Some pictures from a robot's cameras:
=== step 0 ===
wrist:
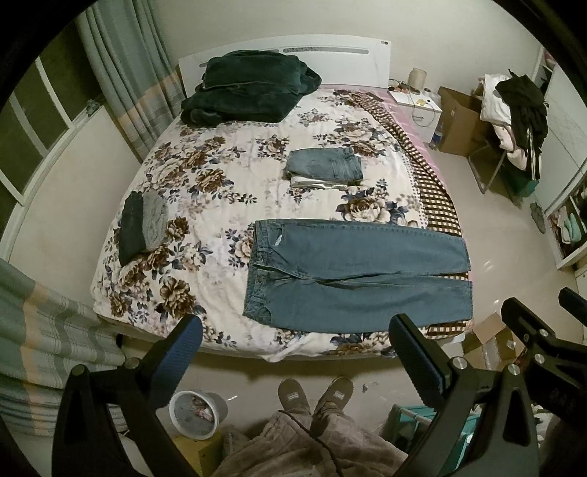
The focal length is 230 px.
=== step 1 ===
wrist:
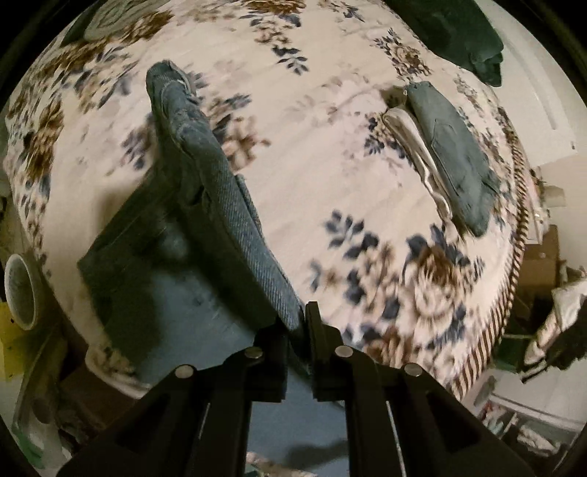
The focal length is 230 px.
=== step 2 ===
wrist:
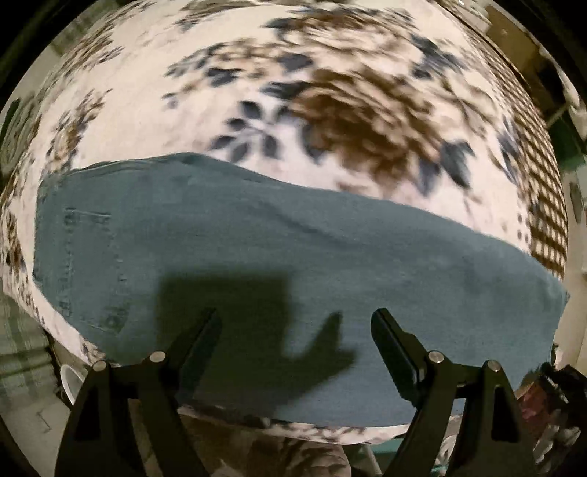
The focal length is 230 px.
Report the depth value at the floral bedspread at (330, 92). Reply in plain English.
182mm or so.
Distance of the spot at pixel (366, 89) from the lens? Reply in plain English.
Depth: 181mm.
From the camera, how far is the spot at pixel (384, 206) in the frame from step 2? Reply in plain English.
Its depth is about 164mm.
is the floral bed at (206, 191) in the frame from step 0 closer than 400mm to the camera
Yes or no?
no
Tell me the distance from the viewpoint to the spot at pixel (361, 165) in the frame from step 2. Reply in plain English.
Estimated at 177mm.
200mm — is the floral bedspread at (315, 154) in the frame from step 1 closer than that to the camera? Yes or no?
no
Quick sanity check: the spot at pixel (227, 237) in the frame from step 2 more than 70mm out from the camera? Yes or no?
yes
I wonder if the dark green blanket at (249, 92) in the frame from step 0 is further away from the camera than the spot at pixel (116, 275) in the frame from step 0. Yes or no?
yes
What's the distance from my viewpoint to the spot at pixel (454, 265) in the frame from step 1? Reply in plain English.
It's about 386mm away.
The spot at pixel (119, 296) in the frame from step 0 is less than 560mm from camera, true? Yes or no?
no
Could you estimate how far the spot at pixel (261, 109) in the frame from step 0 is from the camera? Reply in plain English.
Its depth is about 1197mm.
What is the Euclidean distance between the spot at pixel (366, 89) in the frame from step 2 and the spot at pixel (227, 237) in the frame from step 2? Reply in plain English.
That's roughly 199mm.
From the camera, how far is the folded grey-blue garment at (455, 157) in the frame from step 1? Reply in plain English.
Its depth is about 332mm.
